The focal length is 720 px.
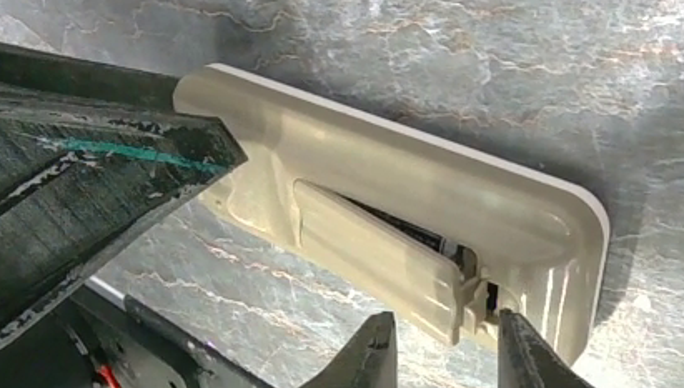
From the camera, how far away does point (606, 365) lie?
0.174 m

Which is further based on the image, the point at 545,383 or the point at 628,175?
the point at 628,175

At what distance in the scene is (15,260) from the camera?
0.581 feet

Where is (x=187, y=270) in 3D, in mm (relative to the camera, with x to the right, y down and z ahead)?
(-62, 32, 306)

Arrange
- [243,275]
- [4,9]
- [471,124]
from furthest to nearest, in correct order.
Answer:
[4,9], [243,275], [471,124]

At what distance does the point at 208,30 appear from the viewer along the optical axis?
0.222 metres

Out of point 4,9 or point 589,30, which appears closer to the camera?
point 589,30

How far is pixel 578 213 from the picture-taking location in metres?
0.146

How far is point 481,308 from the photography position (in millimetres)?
160

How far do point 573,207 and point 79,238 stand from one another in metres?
0.115

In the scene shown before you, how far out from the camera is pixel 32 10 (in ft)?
0.945

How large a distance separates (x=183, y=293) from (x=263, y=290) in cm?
6.1

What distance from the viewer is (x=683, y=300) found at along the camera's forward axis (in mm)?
150

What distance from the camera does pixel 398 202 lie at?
6.73 inches

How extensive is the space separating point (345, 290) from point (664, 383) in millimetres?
107

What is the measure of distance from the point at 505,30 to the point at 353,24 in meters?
0.043

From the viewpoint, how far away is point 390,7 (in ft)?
0.562

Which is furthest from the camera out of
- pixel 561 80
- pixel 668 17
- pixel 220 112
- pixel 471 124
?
pixel 220 112

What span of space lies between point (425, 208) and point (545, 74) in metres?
0.041

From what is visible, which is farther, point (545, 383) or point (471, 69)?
point (471, 69)

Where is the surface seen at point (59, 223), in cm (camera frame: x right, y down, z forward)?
(-6.4, 0.7, 17.9)

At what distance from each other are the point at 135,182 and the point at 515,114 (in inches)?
3.61

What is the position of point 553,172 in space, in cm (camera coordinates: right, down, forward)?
(4.8, -0.5, 15.9)
